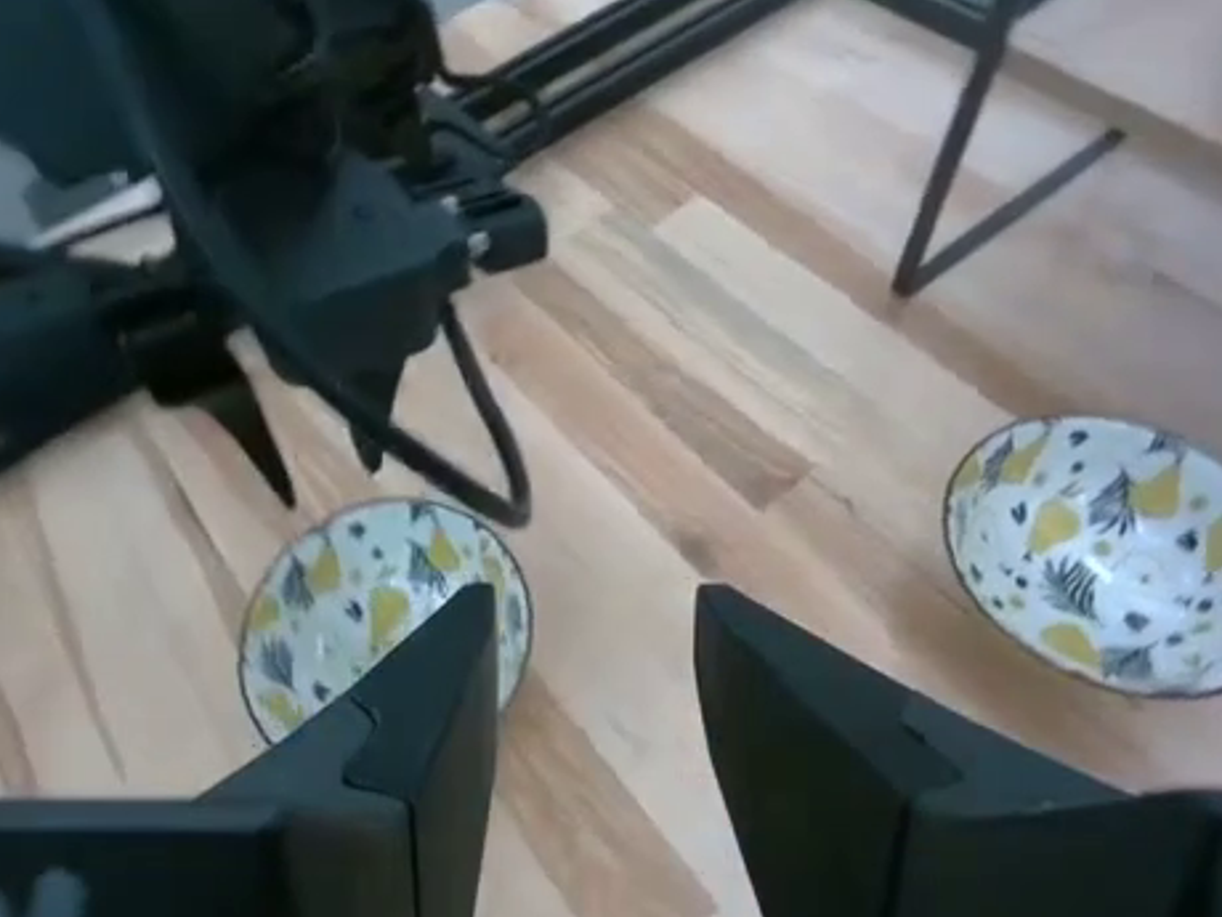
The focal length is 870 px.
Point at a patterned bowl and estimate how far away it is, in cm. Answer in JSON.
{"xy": [1122, 554], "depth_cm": 36.5}
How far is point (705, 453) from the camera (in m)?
0.44
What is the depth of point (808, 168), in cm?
53.8
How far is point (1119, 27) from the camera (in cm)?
34.6
